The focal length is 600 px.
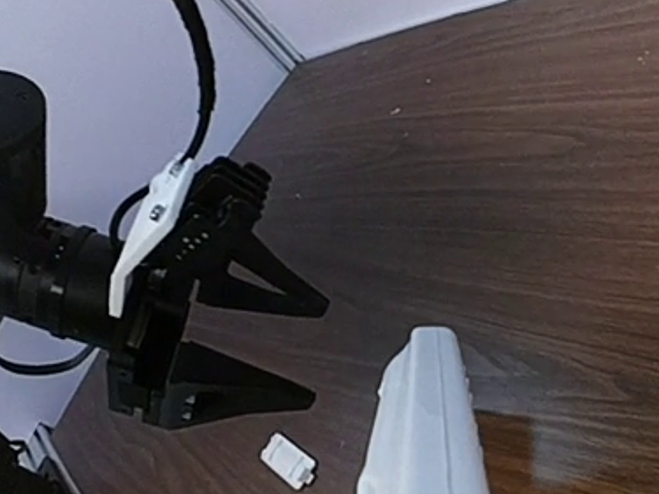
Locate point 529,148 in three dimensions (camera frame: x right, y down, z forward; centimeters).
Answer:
(15.6, -7.8, 44.5)

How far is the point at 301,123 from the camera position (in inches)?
30.85

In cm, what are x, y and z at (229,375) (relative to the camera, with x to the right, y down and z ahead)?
(-4.7, 5.9, 27.1)

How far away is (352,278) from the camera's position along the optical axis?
497 millimetres

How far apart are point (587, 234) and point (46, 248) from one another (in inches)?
12.40

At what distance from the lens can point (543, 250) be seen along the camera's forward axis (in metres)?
0.374

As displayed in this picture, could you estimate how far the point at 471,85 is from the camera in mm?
560

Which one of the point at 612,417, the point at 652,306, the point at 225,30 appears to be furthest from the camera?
the point at 225,30

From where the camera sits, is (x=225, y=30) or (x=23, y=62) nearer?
(x=23, y=62)

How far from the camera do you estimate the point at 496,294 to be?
1.247ft

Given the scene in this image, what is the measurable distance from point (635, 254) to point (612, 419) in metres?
0.105

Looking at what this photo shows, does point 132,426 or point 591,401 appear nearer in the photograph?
point 591,401

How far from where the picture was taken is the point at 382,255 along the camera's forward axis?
488mm

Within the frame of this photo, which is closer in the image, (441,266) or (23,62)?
(441,266)

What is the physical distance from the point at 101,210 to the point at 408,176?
511 mm

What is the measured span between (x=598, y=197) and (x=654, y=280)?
0.276ft

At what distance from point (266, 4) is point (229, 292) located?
739 mm

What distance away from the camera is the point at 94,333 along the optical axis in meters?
0.275

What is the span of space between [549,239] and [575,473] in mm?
162

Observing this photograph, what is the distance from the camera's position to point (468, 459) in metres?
0.086

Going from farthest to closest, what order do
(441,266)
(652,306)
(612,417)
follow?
(441,266) > (652,306) > (612,417)

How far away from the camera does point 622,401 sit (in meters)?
0.274

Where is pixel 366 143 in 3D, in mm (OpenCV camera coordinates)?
(39, -110, 630)
